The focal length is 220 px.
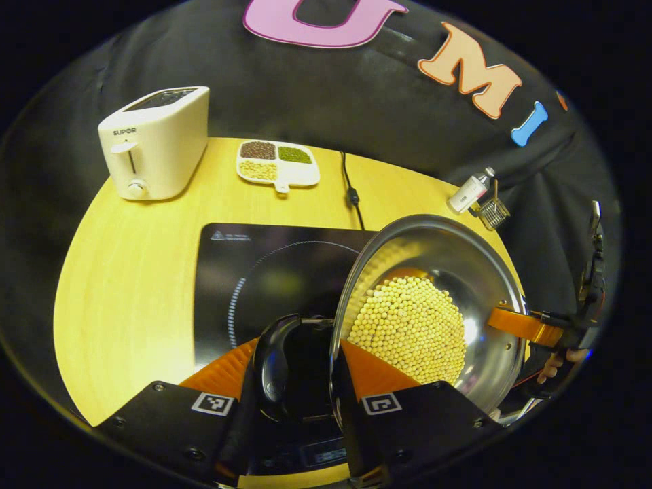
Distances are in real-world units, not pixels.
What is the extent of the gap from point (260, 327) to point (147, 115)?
0.292 m

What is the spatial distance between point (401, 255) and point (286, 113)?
41.1 cm

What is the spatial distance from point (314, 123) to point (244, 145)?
0.569 feet

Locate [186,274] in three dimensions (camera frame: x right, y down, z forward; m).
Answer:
(-0.163, 0.040, 0.215)

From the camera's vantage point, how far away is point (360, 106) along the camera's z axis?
1.281 ft

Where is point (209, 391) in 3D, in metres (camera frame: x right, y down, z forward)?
(-0.048, 0.073, 0.063)

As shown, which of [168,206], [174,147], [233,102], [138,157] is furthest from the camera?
[233,102]

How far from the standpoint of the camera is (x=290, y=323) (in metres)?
0.128

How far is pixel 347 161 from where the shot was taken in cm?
48.0

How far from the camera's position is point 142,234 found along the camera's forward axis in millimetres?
217

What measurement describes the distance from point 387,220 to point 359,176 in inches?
5.54

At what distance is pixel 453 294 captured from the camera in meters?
0.223

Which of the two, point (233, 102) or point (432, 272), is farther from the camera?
point (233, 102)

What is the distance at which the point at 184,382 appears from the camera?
0.209 ft

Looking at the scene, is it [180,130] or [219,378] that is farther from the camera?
[180,130]

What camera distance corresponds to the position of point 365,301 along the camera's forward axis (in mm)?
195

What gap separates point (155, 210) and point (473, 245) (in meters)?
0.416

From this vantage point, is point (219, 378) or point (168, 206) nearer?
point (219, 378)

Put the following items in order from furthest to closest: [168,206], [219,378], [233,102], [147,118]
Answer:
[233,102]
[168,206]
[147,118]
[219,378]

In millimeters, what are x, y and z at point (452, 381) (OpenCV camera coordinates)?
(147, 166, 161)

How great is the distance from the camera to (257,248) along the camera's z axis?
0.221 meters

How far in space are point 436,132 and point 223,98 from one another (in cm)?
52.7

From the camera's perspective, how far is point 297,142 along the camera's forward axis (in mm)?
469
